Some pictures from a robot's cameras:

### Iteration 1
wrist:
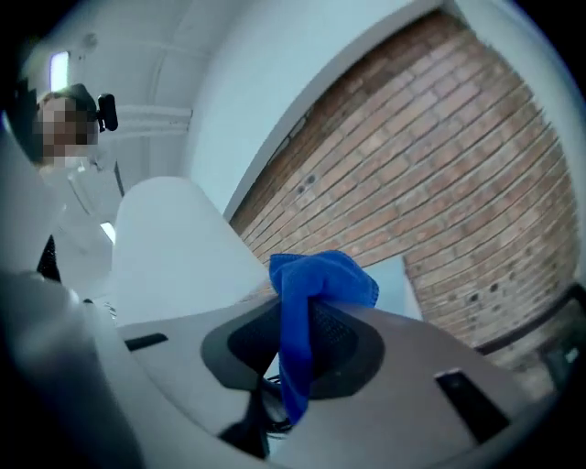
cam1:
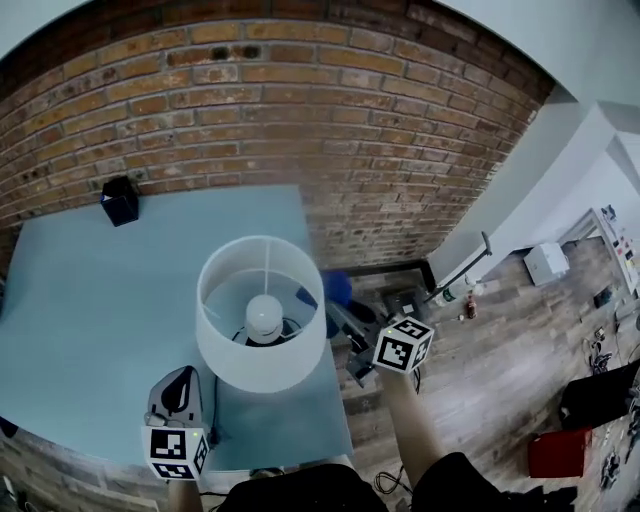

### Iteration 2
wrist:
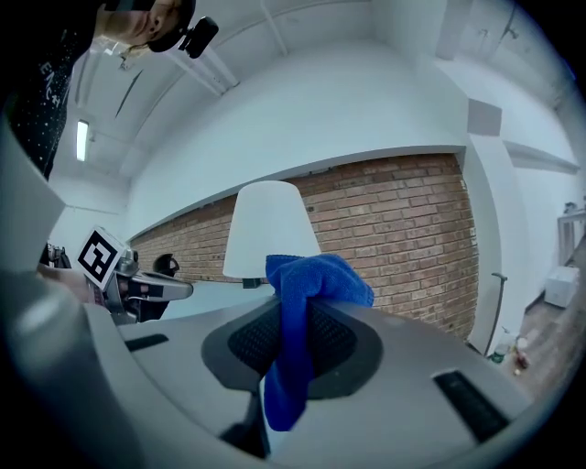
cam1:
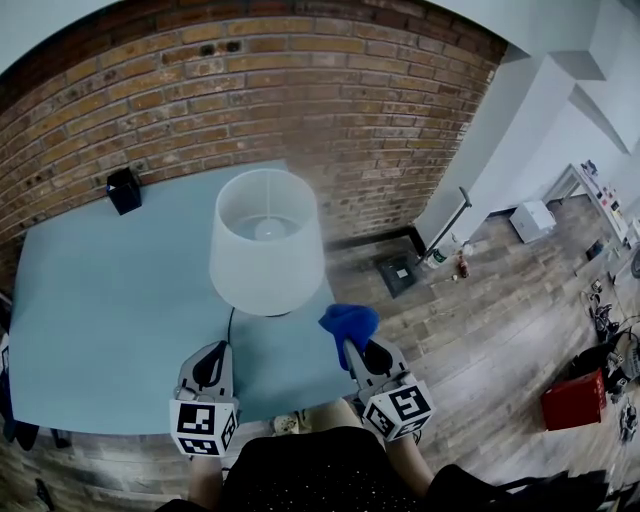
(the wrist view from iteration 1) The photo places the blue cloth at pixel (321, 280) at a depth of 0.098 meters.
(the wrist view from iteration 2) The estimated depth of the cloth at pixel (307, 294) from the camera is 0.095 meters.
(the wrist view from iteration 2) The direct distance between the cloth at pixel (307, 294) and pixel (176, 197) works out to 1.691 meters.
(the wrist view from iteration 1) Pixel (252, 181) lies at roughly 0.761 meters from the camera.
